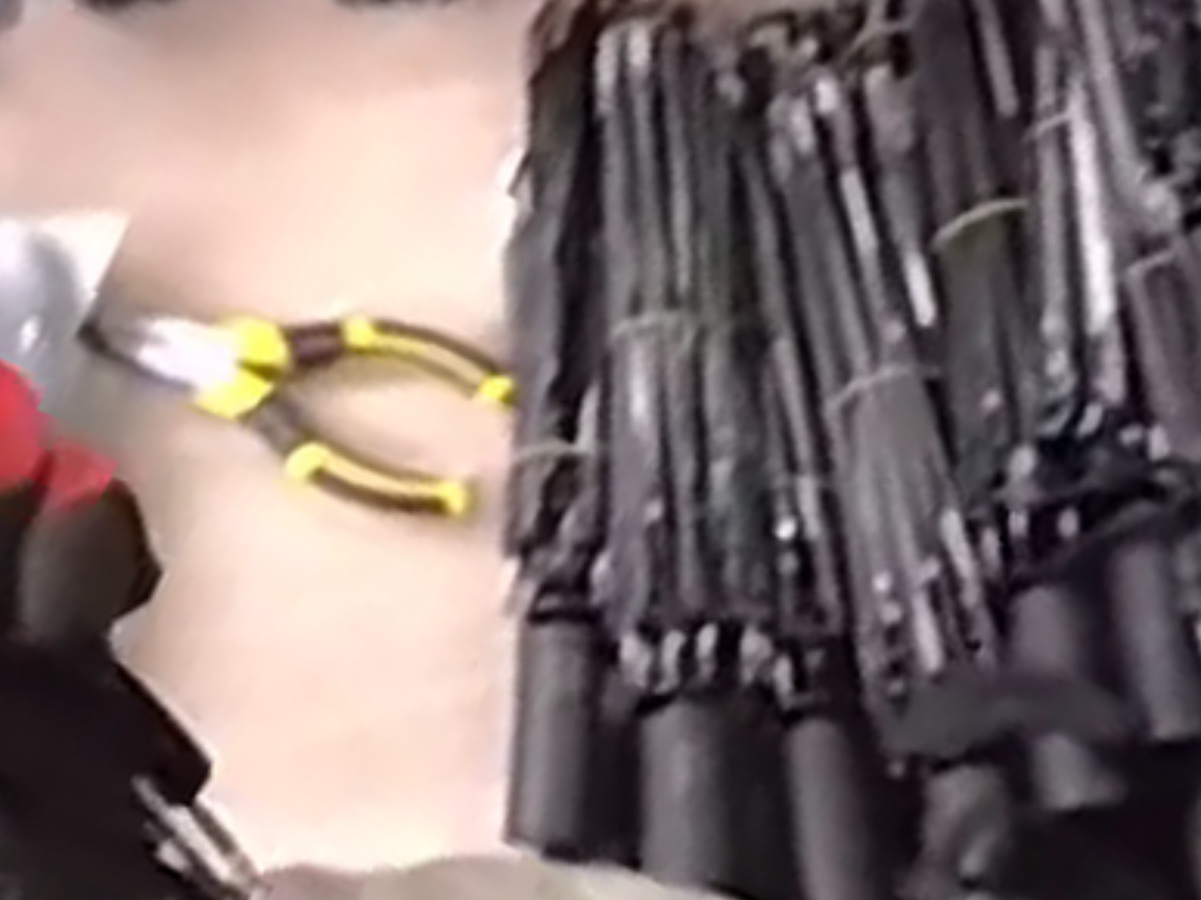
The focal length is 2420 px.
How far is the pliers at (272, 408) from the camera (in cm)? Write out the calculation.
Edge pixels: (92, 351), (475, 479)
Actual span parallel to the image plane ≈ 13.1 cm
Apparent span = √((475 − 92)² + (479 − 351)²) = 404 px
Distance from the camera = focal length × actual span ÷ apparent span = 2420 × 13.1 ÷ 404 = 78.5 cm
